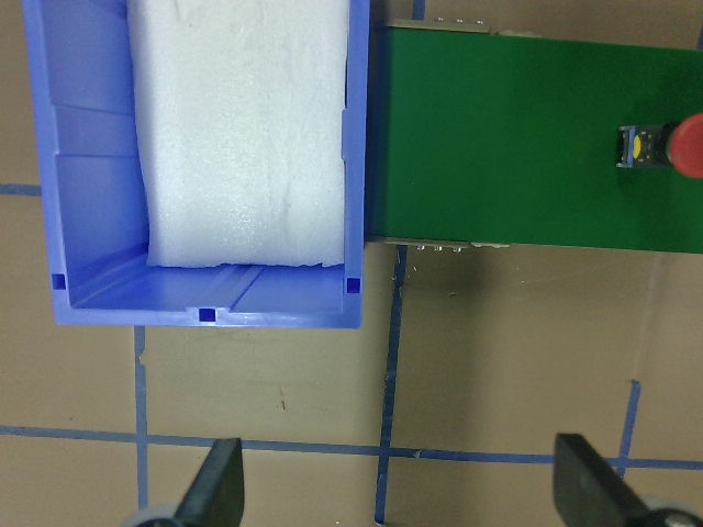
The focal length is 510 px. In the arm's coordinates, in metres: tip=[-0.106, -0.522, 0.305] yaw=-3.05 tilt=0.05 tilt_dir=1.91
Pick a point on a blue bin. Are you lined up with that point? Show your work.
Blue bin: pixel (103, 282)
Where the gripper would land: (365, 271)
Offset right in the picture ~ -0.193 m
Offset up in the picture ~ 0.014 m (measured parallel to the ground, though from here the point appears below the landing spot)
Picture right, in the arm's axes = (cos(yaw), sin(yaw)) = (cos(-3.05), sin(-3.05)) = (-0.996, -0.091)
Picture up, in the arm's axes = (-sin(yaw), cos(yaw)) = (0.091, -0.996)
Move = offset right * picture right + offset up * picture up = -0.193 * (-0.996, -0.091) + 0.014 * (0.091, -0.996) = (0.194, 0.004) m
New position = tip + move = (-0.106, -0.522) + (0.194, 0.004) = (0.088, -0.518) m
Length of the move = sqrt(0.194**2 + 0.004**2) = 0.194 m
Lined up (within 0.02 m)? 0.194 >= 0.02, so no
